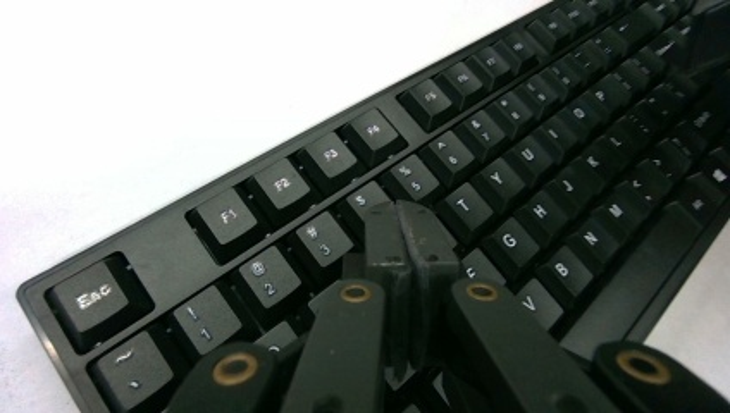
Identify the one closer to the camera: pixel 23,319 or pixel 319,109. Answer: pixel 23,319
Tell me by how much pixel 457,47 is farther from the camera than pixel 610,178. Answer: approx. 0.046 m
how far is it pixel 703,162 to pixel 610,178 Answer: approx. 0.058 m
How far does pixel 457,47 sit from pixel 23,319? Answer: approx. 0.205 m
